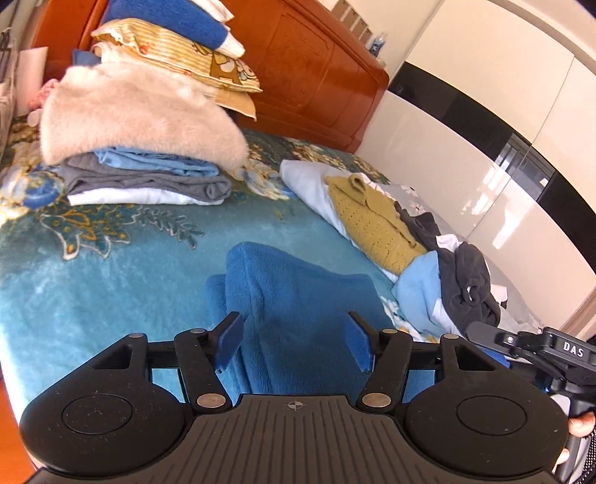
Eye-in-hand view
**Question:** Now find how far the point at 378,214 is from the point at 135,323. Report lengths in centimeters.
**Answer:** 50 centimeters

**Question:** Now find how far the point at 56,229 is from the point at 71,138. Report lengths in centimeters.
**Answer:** 11 centimeters

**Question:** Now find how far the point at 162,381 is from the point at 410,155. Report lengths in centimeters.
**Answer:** 194 centimeters

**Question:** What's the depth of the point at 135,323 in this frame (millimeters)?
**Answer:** 221 millimeters

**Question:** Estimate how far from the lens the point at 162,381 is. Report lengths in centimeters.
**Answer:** 19 centimeters

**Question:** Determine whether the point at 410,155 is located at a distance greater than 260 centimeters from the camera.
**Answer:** no

